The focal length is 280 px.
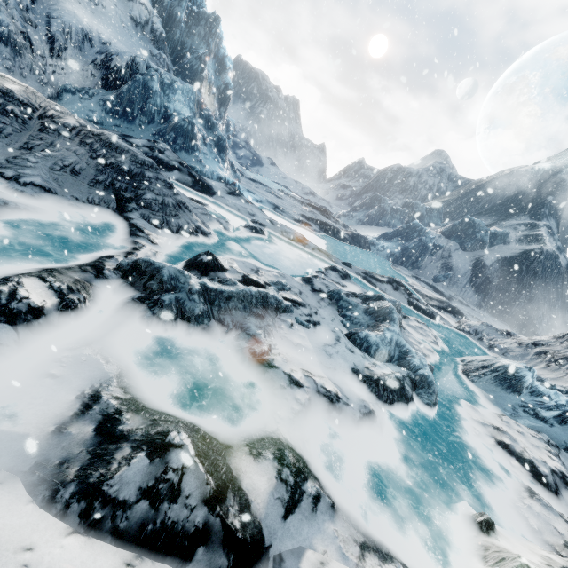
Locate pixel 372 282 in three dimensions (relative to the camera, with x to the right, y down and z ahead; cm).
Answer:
(536, -8, 1725)

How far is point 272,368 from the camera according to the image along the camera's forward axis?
5.37 metres

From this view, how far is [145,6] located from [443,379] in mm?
40980

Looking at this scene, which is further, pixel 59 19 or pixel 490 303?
pixel 490 303

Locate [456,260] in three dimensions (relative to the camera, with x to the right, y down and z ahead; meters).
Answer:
(22.93, -3.12, 37.72)

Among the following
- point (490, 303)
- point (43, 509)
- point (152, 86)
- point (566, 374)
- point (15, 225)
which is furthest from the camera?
point (490, 303)

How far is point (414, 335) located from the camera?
1181 centimetres

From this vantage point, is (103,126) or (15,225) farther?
(103,126)

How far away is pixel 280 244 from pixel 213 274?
8.59 m

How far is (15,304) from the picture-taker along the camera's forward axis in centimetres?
365

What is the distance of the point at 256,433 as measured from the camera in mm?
4086

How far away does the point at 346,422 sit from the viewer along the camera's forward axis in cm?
527

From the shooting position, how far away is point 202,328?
5.44m

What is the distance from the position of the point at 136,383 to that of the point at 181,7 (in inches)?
1663

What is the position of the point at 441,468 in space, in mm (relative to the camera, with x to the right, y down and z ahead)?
(3250, 3799, 5859)

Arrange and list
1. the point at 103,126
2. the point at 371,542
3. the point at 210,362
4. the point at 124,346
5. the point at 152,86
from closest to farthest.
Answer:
the point at 371,542 < the point at 124,346 < the point at 210,362 < the point at 103,126 < the point at 152,86

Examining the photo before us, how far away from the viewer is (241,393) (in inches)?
192

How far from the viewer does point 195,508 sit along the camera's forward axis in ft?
8.58

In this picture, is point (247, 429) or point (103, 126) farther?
point (103, 126)

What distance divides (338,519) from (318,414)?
1.72m

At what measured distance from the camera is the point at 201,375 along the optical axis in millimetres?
4848

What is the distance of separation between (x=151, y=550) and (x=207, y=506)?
0.51m

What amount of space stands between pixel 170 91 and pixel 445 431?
85.1 feet
